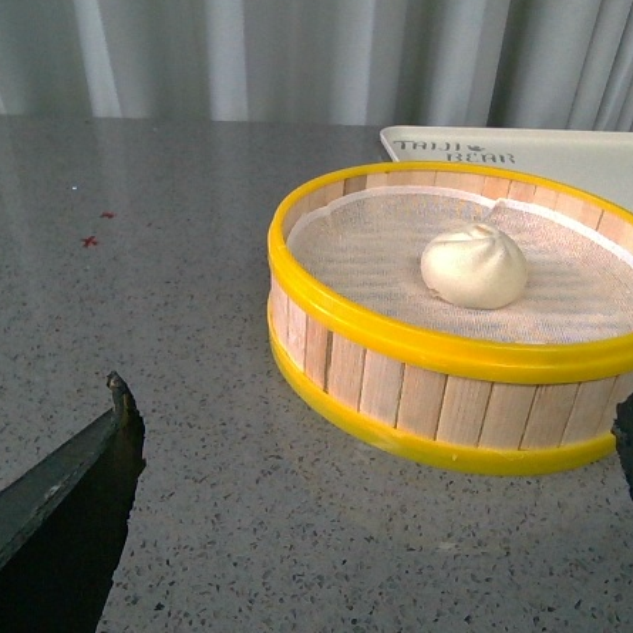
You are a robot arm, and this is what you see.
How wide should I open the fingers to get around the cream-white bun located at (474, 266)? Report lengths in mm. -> Around 53 millimetres.
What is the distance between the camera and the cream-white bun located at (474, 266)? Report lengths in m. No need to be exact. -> Around 0.29 metres.
